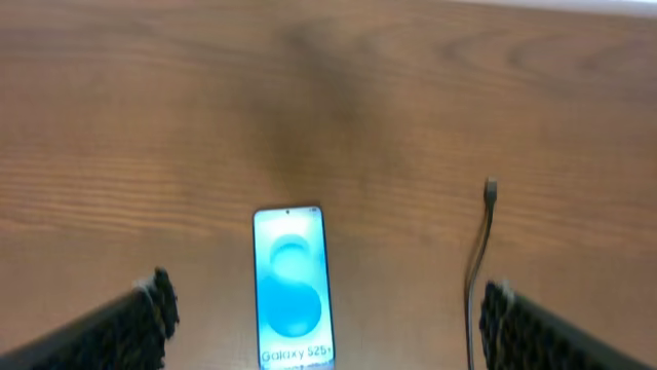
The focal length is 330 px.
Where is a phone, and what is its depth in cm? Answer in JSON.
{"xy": [291, 265], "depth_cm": 33.8}
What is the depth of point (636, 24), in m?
0.460
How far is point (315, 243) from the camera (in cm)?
34.5
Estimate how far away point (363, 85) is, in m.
0.403
